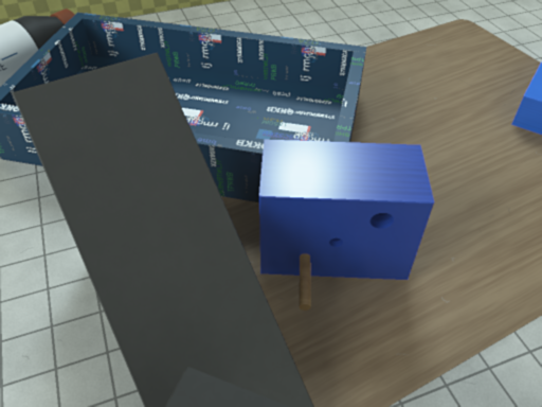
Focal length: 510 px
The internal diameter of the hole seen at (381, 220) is 1.2 cm.
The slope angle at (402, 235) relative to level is 90°.
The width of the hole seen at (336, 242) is 0.7 cm.
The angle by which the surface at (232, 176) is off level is 90°.
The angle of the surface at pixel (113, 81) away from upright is 55°.
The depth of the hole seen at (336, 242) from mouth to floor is 0.4 cm.
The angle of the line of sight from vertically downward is 44°.
